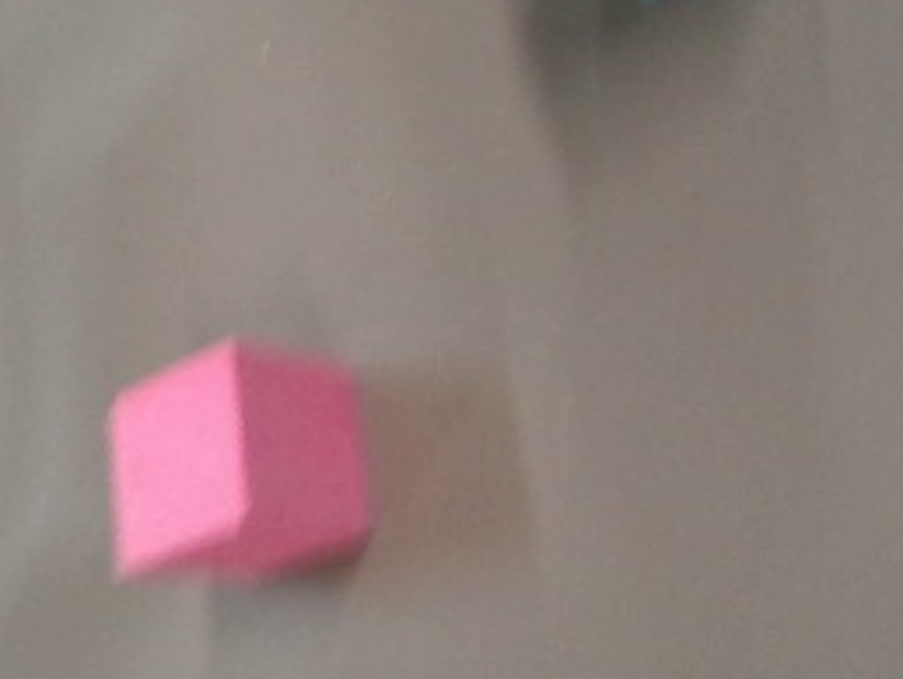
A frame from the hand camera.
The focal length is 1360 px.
As far as I can tell, the block seen at column 239, row 470 is 40.9 cm from the camera.
From the image, the width of the block seen at column 239, row 470 is estimated at 8.1 cm.
